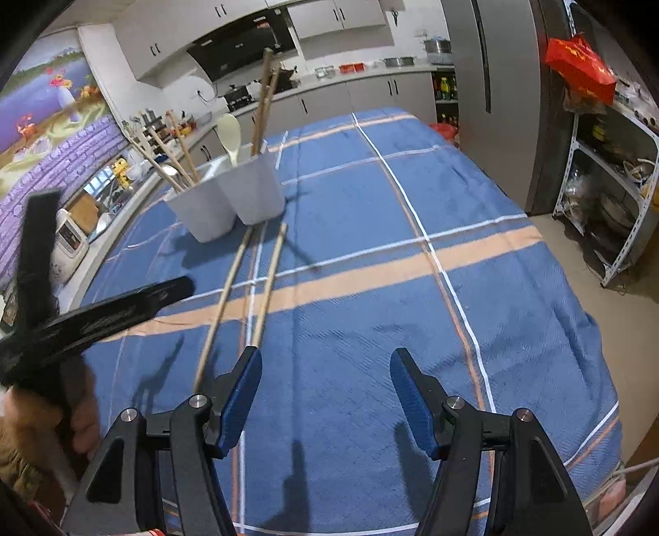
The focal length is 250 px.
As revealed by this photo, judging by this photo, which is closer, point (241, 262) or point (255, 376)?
point (255, 376)

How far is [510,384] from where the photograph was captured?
132 millimetres

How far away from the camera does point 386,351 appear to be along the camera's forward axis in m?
0.180

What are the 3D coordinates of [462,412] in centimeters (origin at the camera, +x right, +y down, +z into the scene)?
(4.5, 4.2, 6.7)

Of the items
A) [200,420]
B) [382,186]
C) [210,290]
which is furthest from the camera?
[382,186]

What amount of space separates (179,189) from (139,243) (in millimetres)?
247

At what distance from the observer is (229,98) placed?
5.696 feet

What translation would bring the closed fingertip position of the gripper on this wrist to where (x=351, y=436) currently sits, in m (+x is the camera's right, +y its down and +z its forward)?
(0.016, 0.066, 0.020)

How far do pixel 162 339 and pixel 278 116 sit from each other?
213.6 centimetres

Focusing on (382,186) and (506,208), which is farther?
(382,186)

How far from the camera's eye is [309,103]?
5.602 feet

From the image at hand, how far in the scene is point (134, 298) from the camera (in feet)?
0.382

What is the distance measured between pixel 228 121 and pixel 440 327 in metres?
0.352

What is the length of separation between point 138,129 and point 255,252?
2.316 meters

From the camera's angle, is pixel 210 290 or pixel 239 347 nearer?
pixel 239 347

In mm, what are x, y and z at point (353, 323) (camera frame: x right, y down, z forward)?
(23, 31, 203)

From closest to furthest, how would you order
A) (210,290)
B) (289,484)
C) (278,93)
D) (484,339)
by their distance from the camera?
1. (289,484)
2. (484,339)
3. (210,290)
4. (278,93)

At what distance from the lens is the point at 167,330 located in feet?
0.850

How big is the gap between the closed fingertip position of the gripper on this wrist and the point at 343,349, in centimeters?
6.5

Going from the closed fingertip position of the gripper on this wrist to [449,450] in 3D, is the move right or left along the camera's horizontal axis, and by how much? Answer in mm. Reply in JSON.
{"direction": "right", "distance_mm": 34}

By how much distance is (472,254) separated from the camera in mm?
208

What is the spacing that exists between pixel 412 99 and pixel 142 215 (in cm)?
221.1

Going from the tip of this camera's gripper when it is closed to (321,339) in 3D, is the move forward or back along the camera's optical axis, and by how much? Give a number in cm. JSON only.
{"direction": "forward", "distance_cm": 7.3}

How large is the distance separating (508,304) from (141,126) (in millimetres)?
2626

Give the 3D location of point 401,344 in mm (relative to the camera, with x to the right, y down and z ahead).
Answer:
(57, 44, 180)

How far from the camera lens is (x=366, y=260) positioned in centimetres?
24.0

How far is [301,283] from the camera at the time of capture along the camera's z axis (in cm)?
24.5
